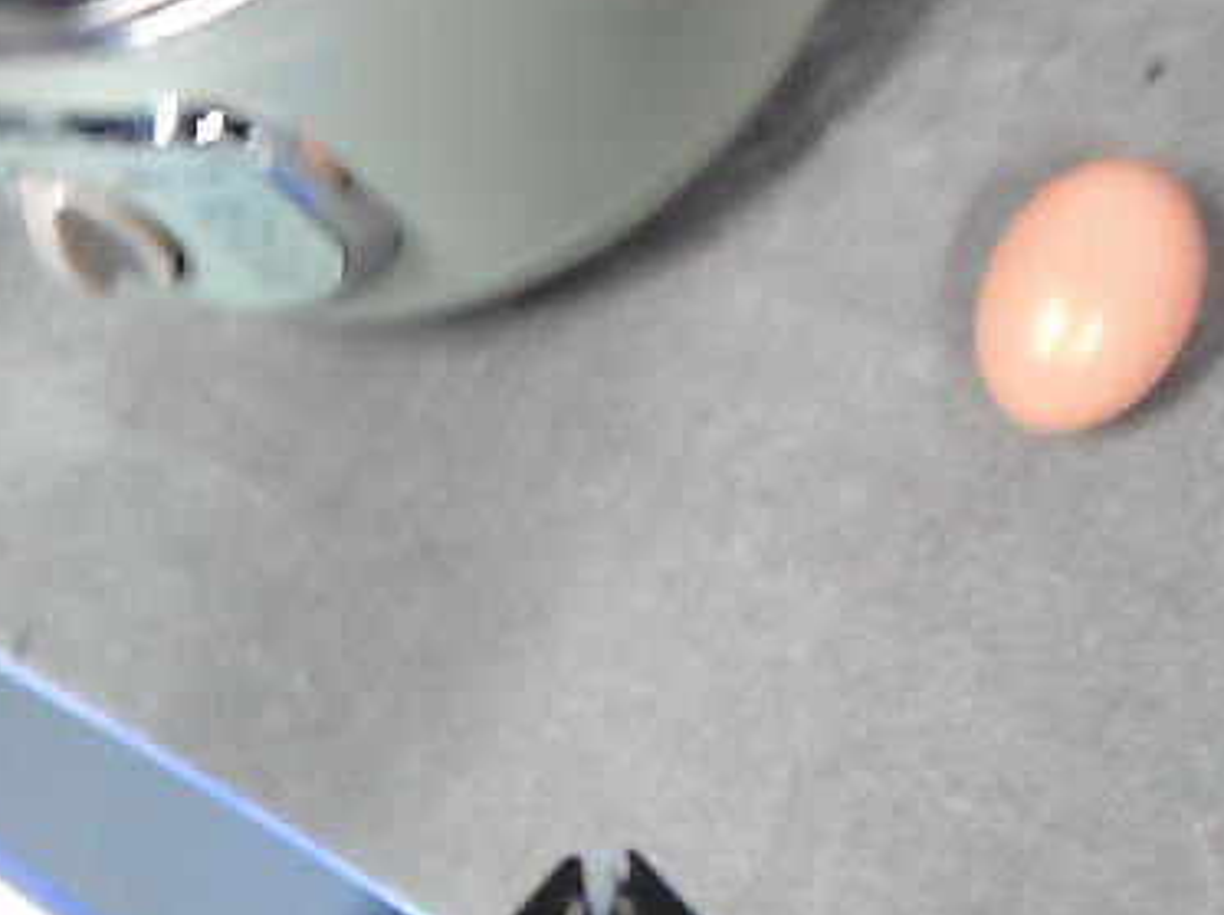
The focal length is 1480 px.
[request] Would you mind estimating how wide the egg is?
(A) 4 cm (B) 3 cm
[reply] (A) 4 cm
